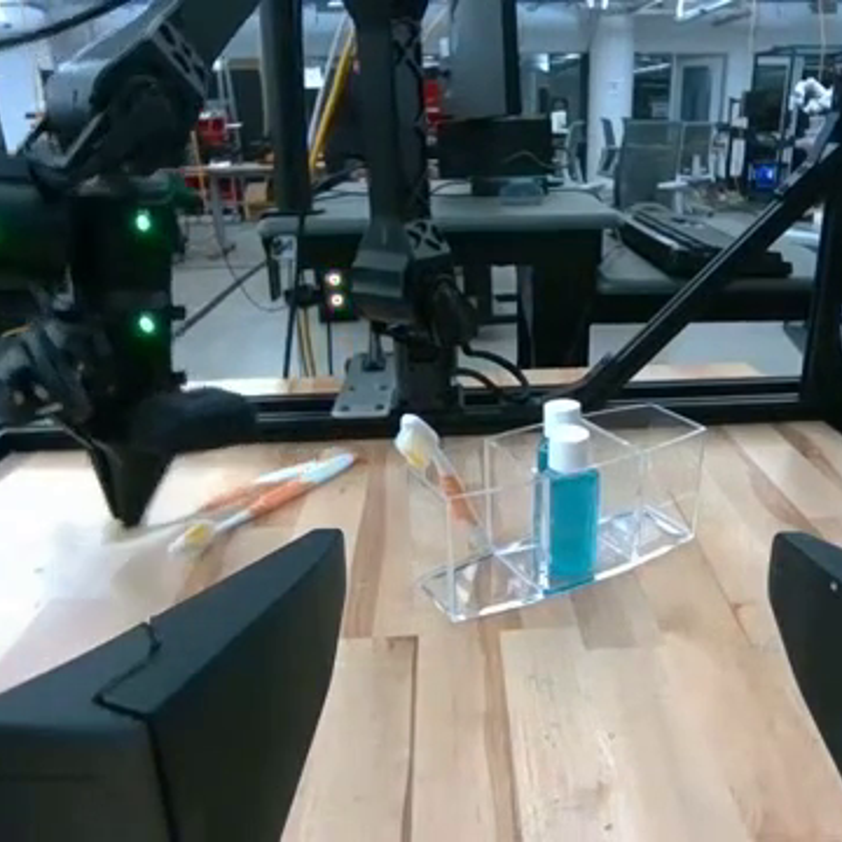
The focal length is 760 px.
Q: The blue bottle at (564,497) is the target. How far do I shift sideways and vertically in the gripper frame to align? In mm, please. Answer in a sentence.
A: The in-plane displacement from the gripper axis to the blue bottle at (564,497) amounts to 29mm to the right and 121mm down.
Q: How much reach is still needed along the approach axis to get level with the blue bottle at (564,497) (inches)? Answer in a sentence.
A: Only counting the approach direction, the blue bottle at (564,497) is forward of the fingertip plane by 11.0in.
